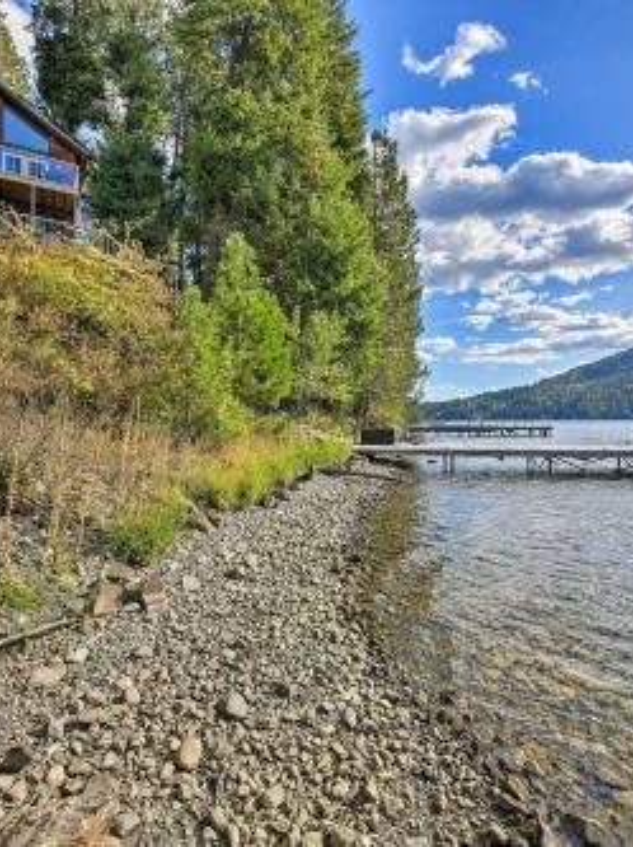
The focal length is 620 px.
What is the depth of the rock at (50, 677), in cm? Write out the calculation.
Opposite edges: (28, 679), (66, 674)
Real size ≈ 34.9 cm
Apparent size = √((66 - 28)² + (679 - 674)²) = 38 px
Depth = focal length × real size / apparent size = 620 × 34.9 / 38 = 569.4 cm
